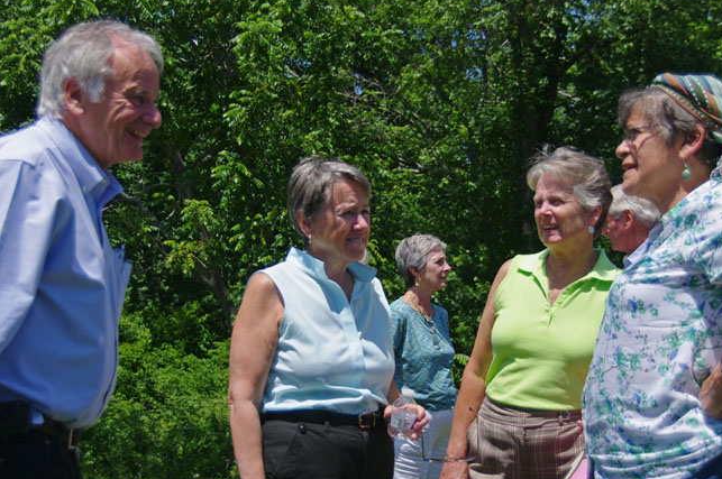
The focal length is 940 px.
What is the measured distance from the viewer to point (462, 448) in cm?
391

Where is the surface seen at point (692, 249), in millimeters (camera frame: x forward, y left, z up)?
(2366, -835, -25)

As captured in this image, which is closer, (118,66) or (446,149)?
(118,66)

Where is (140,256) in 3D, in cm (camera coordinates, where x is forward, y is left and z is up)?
(1766, 409, -32)

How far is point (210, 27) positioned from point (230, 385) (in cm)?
1034

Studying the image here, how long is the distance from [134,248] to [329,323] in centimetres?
1322

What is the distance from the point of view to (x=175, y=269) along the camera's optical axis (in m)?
12.7

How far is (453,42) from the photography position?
15447 millimetres

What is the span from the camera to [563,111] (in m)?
18.2

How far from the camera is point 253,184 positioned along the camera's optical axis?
12164 millimetres

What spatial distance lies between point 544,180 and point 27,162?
231cm

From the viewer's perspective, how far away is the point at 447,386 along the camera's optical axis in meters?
5.70

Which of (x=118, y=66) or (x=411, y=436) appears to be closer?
(x=118, y=66)

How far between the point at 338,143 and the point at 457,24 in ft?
9.34

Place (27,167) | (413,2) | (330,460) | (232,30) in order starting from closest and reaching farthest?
(27,167) < (330,460) < (232,30) < (413,2)

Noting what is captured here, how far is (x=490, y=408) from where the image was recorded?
383 cm

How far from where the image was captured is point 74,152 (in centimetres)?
236

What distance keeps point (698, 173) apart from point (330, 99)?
429 inches

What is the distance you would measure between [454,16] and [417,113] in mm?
1920

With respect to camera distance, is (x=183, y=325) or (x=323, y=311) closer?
(x=323, y=311)

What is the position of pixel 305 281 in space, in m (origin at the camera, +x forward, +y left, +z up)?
(3.25, 0.19, -0.14)

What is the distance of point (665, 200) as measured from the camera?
2.60 metres

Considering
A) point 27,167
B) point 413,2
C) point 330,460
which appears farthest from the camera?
point 413,2
